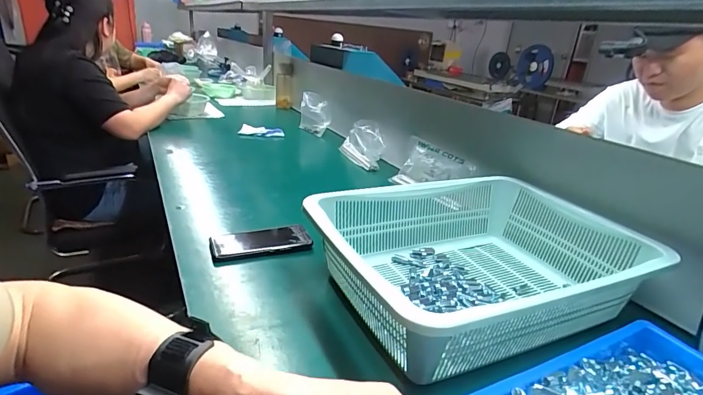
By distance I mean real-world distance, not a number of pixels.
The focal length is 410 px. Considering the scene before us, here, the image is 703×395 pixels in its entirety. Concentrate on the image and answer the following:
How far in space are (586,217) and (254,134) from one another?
1011 millimetres

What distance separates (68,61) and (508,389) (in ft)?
4.537

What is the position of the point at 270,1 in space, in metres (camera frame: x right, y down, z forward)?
(-0.306, -0.741, 1.543)

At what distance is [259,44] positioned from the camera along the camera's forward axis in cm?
212.6

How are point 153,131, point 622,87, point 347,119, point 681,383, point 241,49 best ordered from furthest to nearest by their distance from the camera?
1. point 241,49
2. point 347,119
3. point 153,131
4. point 622,87
5. point 681,383

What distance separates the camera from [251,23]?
263.8 centimetres

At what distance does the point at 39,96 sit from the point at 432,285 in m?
1.306

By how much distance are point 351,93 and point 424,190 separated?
31.33 inches

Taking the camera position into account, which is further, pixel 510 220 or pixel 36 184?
pixel 36 184

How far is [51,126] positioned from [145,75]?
97.9cm

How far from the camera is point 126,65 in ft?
7.355

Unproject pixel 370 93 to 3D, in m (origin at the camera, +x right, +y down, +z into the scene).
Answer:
(0.061, -0.341, 1.334)

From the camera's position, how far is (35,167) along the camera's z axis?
1198mm

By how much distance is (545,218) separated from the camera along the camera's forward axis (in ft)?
2.271

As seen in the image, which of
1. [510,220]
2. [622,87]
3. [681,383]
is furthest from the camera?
[622,87]

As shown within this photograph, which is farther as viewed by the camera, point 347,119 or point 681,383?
point 347,119

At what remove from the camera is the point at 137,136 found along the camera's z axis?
1239 mm

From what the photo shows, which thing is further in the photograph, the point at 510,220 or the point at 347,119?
the point at 347,119

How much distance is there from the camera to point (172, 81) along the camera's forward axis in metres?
1.412

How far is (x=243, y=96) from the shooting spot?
1856 millimetres

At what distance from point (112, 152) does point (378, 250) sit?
1022 millimetres

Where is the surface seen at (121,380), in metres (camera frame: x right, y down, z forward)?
(-0.167, 0.133, 0.295)

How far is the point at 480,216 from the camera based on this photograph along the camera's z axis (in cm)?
75.0
